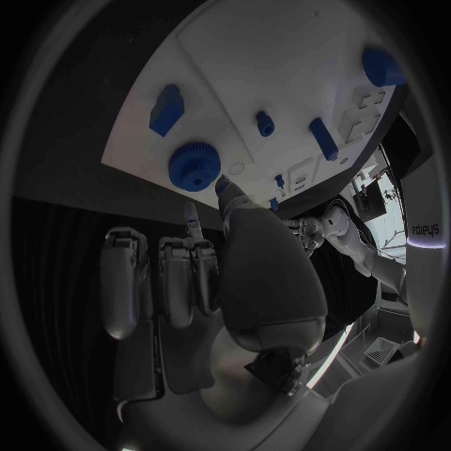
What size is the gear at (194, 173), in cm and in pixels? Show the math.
Real span ≈ 4.7 cm
Edge pixels: (194, 142), (194, 191)
Span in the image = 191 − 142 = 49 px
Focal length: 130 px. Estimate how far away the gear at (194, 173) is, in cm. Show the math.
Distance from the camera = focal length × real span / span in the image = 130 × 4.7 / 49 = 12.5 cm
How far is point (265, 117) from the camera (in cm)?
8.3
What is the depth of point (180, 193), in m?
0.187
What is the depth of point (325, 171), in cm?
23.3
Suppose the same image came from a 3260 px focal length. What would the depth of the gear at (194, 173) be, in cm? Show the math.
Distance from the camera = focal length × real span / span in the image = 3260 × 4.7 / 49 = 312.7 cm
